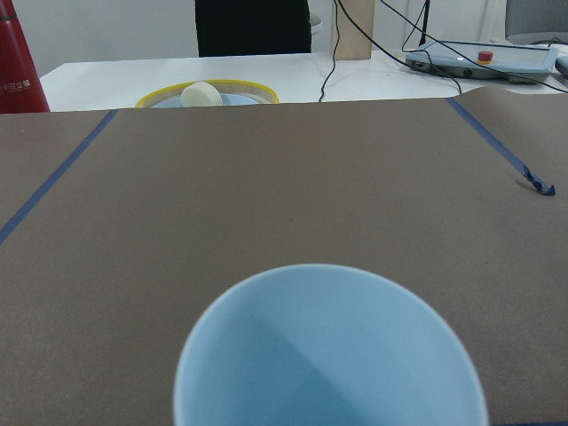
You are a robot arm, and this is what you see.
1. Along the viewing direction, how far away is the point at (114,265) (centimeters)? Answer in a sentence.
From the viewpoint of this photo, the point at (114,265) is 26.6 centimeters away.
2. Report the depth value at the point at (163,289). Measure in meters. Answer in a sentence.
Along the camera's viewing axis, the point at (163,289) is 0.247 meters out.
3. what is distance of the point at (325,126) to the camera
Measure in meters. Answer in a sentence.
From the lens, the point at (325,126) is about 0.438 meters away.
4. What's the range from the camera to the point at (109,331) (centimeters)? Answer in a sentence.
The point at (109,331) appears at a camera distance of 22.2 centimeters.
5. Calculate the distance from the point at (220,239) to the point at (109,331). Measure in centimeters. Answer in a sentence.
Measured point to point, the point at (220,239) and the point at (109,331) are 9.3 centimeters apart.
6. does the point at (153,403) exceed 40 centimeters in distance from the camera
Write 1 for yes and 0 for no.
0
